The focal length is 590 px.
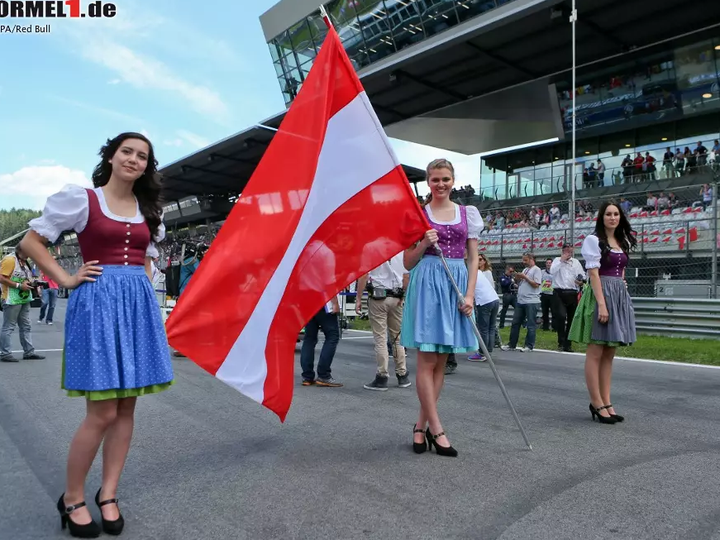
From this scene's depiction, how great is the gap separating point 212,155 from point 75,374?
98.5ft

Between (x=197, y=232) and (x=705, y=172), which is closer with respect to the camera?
(x=705, y=172)

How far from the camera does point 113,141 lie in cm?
303

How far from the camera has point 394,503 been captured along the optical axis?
3097 mm

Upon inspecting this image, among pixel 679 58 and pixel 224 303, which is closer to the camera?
pixel 224 303

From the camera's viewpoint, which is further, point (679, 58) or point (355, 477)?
point (679, 58)

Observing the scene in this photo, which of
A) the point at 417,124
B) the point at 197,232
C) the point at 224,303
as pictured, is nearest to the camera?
the point at 224,303

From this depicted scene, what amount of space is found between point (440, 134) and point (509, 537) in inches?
1185

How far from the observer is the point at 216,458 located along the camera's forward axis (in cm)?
396

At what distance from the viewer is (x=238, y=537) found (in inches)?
106

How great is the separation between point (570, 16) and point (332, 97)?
15.9 m

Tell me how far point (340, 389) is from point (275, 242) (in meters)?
3.50

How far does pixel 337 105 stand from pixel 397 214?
0.81 m

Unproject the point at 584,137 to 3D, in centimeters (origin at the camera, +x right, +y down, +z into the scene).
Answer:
(1030, -608, 2688)

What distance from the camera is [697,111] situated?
73.9 ft

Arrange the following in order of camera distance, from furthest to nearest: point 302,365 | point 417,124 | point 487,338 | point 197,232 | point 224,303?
1. point 197,232
2. point 417,124
3. point 487,338
4. point 302,365
5. point 224,303

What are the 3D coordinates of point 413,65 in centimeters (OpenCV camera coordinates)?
(202, -768, 2209)

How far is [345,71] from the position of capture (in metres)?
3.86

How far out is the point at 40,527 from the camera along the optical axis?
112 inches

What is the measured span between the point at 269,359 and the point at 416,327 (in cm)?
111

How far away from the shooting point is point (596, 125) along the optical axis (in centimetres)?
2515

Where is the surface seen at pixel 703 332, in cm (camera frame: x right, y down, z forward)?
(687, 124, 1166)

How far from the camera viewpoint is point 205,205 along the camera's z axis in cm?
4204
